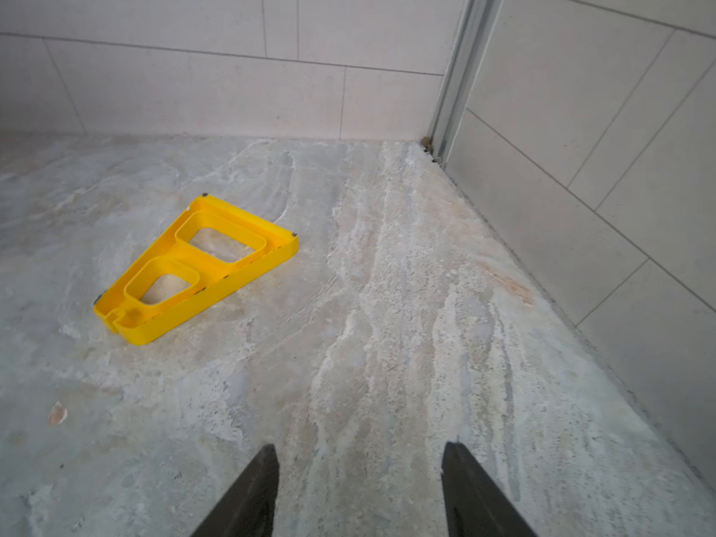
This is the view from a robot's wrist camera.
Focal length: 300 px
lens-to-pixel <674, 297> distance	215 millimeters
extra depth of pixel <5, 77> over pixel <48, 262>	106 millimeters
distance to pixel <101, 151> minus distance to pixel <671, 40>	121 millimeters
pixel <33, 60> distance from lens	329 millimeters
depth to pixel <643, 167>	233 millimeters
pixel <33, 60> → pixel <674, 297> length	624 millimeters
